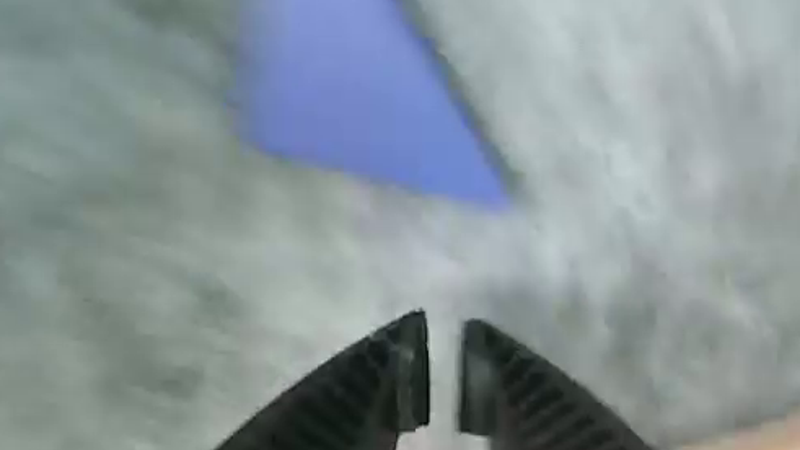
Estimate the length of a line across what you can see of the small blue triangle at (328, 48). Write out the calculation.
Actual size ≈ 3.4 cm
Opposite edges: (241, 102), (401, 5)
Apparent size = sqrt((401 - 241)^2 + (102 - 5)^2) = 187 px
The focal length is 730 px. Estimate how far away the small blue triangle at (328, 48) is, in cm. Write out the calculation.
Distance = focal length * actual size / apparent size = 730 * 3.4 / 187 = 13.3 cm
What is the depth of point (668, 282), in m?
0.152
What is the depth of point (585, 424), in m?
0.100
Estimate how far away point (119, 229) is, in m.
0.140
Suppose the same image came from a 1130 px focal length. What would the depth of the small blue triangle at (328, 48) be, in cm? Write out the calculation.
Distance = focal length * actual size / apparent size = 1130 * 3.4 / 187 = 20.5 cm
